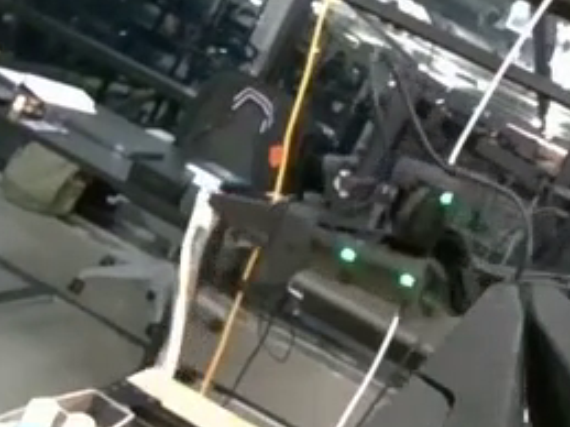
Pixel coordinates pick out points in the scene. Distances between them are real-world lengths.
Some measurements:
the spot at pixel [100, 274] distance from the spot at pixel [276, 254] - 10 ft.
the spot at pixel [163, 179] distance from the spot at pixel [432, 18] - 6 ft.
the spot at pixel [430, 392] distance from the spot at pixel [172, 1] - 13 ft.
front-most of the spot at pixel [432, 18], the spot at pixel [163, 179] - The spot at pixel [163, 179].
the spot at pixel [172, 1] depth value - 13 ft.
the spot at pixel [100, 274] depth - 11 ft.
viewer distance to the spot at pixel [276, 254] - 2 ft.
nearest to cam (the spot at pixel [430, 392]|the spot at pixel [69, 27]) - The spot at pixel [430, 392].
